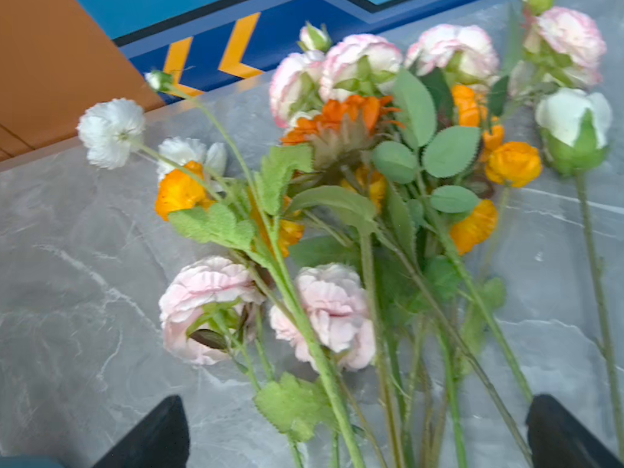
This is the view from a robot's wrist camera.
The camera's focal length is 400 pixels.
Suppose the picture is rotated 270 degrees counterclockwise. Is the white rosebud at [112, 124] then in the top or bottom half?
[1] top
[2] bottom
[1]
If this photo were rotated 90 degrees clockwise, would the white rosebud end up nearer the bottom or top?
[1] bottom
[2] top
[2]
